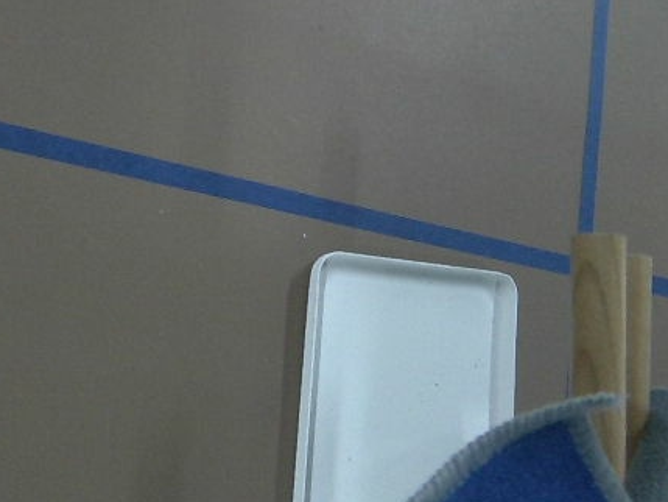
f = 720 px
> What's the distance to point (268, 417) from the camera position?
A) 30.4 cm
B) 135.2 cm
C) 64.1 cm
A
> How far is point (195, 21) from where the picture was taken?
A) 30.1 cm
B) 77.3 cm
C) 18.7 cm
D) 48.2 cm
A
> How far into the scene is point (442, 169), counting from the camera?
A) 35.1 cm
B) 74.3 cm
A
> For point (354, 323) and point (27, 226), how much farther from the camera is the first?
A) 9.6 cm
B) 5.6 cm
B
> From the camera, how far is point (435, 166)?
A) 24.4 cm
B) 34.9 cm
B
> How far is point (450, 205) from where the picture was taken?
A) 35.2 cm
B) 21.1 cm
A
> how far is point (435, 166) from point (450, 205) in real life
2.0 cm
